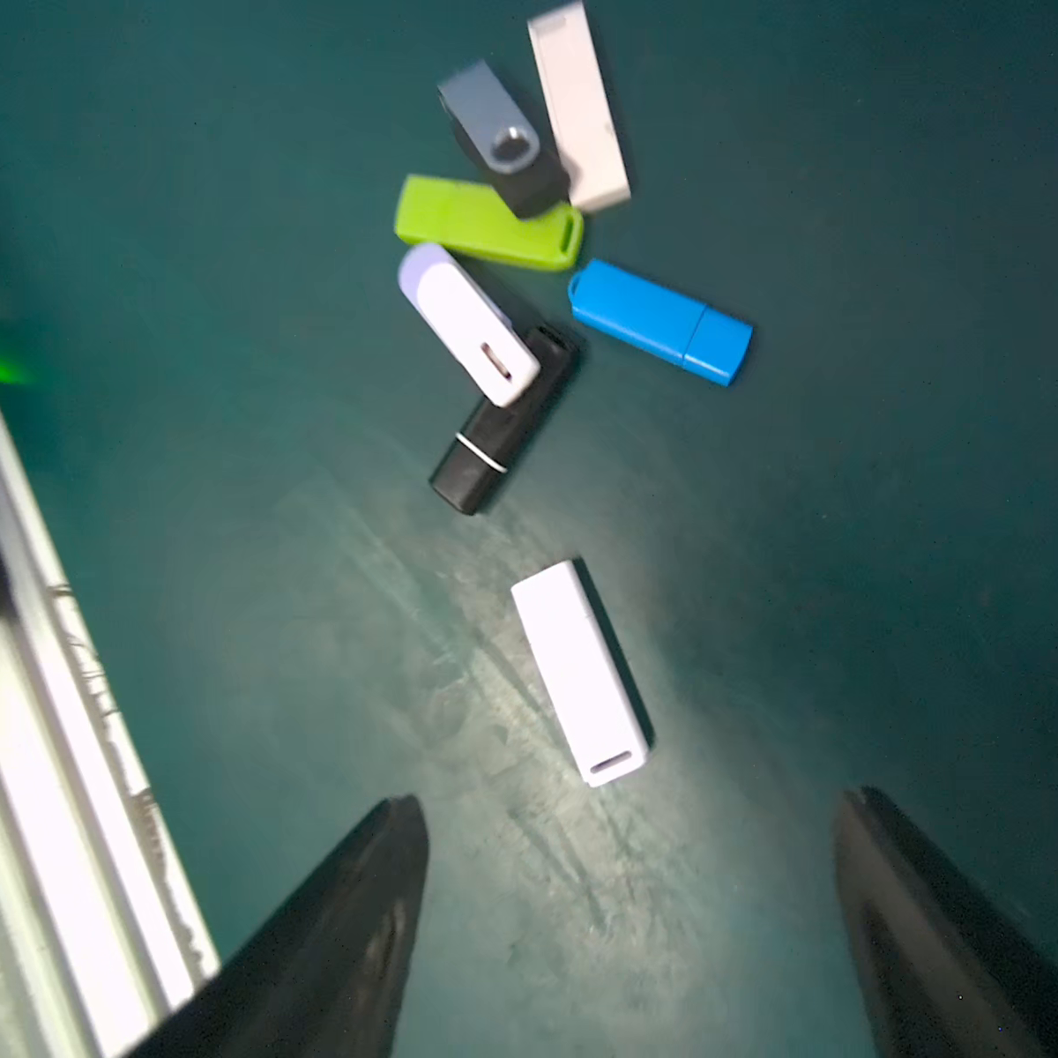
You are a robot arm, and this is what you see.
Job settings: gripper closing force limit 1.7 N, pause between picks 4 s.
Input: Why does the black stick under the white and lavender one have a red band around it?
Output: The band around the black stick is actually white, not red.
Input: From this photo, how wide is the lone white drive at (579, 672)?
Output: around 20 mm
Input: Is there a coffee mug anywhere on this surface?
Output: No, there is no coffee mug in view.
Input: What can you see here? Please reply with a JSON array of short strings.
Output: ["white USB stick lying apart", "pale pinkish-white USB stick", "grey and black swivel USB stick", "lime green USB stick", "white and lavender USB stick", "black USB stick with white band", "blue USB stick", "dark green surface", "two dark gripper fingers", "pale rail or frame at the left edge"]
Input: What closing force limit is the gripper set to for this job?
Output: 1.7 N
